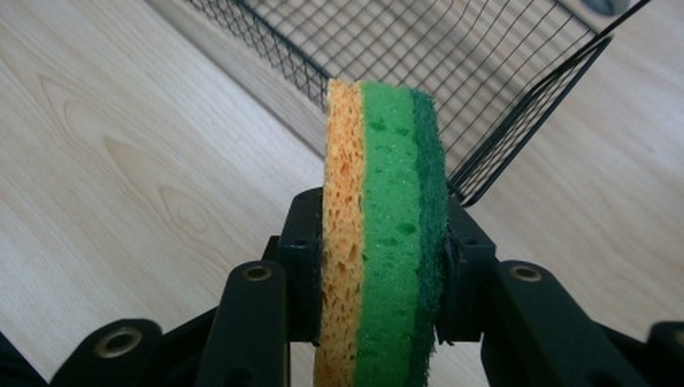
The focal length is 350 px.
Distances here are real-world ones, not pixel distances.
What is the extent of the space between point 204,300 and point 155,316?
0.106 feet

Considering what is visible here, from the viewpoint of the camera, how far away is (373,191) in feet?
0.253

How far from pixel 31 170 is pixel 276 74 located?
7.31 inches

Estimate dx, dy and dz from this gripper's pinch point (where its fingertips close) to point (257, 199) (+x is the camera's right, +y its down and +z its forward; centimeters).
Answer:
(-6.9, -0.2, 13.9)

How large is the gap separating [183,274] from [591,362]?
0.238 meters

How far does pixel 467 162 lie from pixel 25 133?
0.322m

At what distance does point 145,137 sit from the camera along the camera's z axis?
0.255m

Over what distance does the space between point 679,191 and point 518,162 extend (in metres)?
0.131

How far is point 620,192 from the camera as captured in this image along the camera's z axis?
0.271 metres

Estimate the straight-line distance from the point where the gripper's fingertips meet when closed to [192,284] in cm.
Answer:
17.4

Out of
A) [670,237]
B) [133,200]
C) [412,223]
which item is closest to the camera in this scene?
[412,223]

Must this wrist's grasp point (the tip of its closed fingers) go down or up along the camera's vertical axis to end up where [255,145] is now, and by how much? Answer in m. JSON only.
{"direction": "up", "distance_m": 0.041}

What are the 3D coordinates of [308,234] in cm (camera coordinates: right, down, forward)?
(-0.7, 0.9, 7.9)

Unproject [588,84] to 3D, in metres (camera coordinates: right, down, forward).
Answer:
(0.205, -0.090, 0.290)

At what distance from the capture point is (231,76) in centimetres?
27.0

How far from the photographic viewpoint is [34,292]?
0.749ft

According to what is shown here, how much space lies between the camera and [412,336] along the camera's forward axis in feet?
0.244

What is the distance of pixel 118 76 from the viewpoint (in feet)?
0.866

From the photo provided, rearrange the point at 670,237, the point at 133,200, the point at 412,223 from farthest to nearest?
1. the point at 670,237
2. the point at 133,200
3. the point at 412,223

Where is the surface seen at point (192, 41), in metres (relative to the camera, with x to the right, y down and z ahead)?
(-0.117, -0.120, 0.274)

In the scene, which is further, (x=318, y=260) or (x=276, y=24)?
(x=276, y=24)

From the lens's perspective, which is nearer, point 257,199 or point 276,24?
point 257,199

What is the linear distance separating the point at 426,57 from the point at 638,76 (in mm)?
183

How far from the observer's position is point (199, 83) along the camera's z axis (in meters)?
0.267

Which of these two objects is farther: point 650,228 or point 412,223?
point 650,228

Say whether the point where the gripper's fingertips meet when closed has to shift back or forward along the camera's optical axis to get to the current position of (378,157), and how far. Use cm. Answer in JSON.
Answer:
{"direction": "back", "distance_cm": 3.3}

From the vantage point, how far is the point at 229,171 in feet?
0.834
